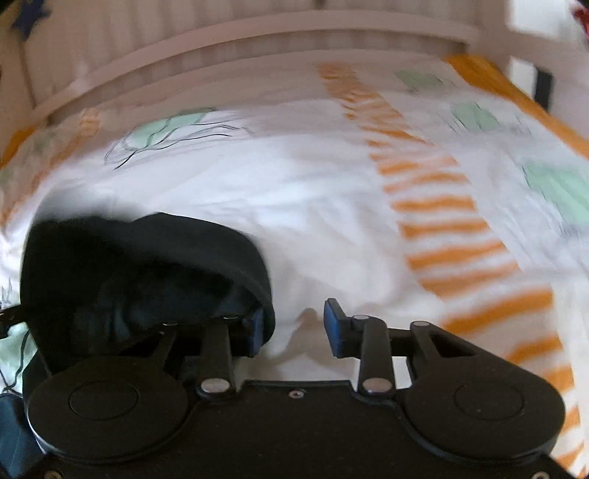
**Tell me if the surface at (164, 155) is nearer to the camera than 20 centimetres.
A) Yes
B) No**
B

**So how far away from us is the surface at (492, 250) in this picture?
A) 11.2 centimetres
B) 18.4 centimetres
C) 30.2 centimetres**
B

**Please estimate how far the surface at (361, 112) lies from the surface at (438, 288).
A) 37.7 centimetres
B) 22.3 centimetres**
A

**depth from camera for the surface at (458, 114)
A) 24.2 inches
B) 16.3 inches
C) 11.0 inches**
B

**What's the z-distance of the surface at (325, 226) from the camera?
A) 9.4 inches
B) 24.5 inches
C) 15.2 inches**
A

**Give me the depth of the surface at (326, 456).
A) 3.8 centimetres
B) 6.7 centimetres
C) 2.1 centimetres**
A

